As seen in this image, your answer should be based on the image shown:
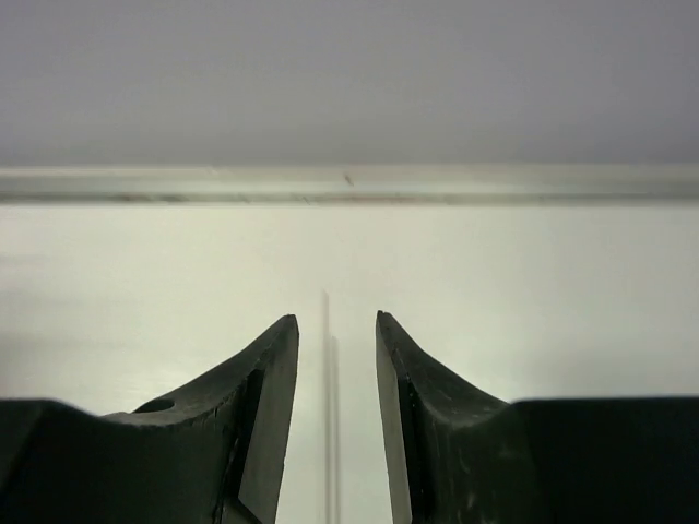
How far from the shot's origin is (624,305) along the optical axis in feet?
1.21

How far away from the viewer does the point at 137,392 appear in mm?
403

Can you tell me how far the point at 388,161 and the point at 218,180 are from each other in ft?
0.60

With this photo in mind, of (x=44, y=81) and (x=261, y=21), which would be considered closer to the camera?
(x=261, y=21)

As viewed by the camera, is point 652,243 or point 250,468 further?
point 652,243

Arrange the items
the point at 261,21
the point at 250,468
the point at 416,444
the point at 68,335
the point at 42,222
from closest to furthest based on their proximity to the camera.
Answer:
1. the point at 416,444
2. the point at 250,468
3. the point at 261,21
4. the point at 68,335
5. the point at 42,222

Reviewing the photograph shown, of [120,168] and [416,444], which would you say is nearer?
[416,444]

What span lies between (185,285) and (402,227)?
0.726 feet

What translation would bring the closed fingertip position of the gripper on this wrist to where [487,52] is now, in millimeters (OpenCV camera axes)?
(93, -157, 128)

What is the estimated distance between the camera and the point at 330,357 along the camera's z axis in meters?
0.39

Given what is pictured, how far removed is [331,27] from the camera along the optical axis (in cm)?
26.8

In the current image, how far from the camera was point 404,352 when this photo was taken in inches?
4.05

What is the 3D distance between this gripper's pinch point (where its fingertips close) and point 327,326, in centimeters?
25.2

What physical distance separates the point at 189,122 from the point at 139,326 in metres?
0.20

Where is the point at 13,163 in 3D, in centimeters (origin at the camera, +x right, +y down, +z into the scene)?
(-39.1, -11.8, 49.2)

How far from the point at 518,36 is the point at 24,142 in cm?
48.1

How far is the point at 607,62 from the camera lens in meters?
0.28

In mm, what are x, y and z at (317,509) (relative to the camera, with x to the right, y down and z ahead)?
(-29, 204, 357)

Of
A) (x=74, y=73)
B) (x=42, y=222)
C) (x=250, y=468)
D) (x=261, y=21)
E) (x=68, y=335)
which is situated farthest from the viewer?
(x=42, y=222)

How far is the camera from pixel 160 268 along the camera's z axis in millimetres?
435

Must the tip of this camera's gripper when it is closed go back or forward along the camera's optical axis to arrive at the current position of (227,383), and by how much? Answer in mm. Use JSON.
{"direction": "back", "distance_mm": 64}

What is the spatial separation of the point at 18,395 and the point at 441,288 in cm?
42.3

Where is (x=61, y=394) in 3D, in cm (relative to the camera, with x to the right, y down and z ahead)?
(-28.0, 12.5, 41.2)

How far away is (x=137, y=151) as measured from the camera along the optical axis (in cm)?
44.6

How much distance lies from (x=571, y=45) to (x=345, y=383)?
30.3 cm

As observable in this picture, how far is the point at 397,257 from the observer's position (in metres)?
0.41

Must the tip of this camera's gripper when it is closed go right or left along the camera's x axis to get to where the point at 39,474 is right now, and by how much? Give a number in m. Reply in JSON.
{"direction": "left", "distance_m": 0.018}
